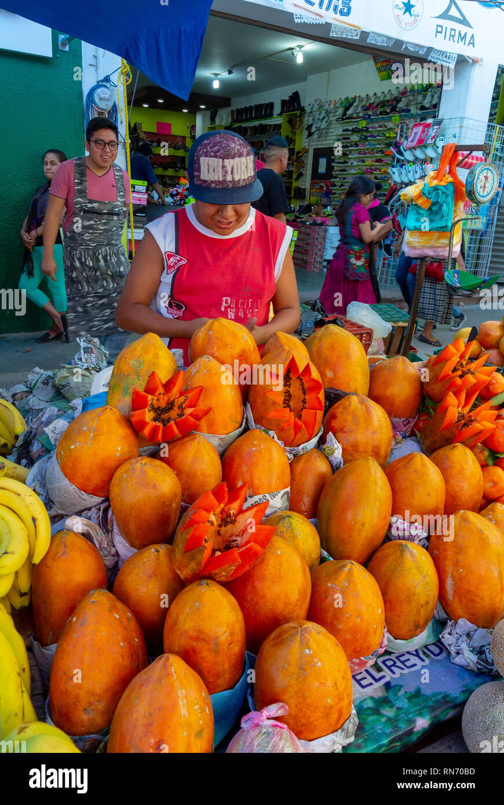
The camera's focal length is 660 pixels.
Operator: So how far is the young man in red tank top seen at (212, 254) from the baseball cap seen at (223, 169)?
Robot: About 0.25 m
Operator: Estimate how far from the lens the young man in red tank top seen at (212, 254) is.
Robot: About 1.73 m
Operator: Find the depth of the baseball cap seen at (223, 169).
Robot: About 1.54 m
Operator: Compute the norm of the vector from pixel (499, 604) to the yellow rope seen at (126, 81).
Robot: About 3.36 m
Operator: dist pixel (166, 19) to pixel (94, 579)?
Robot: About 1.57 m
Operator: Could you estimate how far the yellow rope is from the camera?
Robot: About 3.58 m
